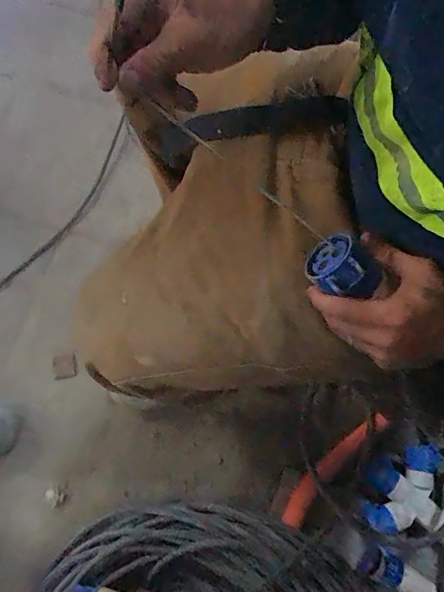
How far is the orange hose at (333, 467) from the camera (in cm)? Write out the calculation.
Edge pixels: (378, 412), (283, 522)
Real size: about 27.1 cm
Apparent size = sqrt((378 - 283)^2 + (522 - 412)^2) = 145 px
Focal length: about 420 px
Depth = focal length * real size / apparent size = 420 * 27.1 / 145 = 78.5 cm
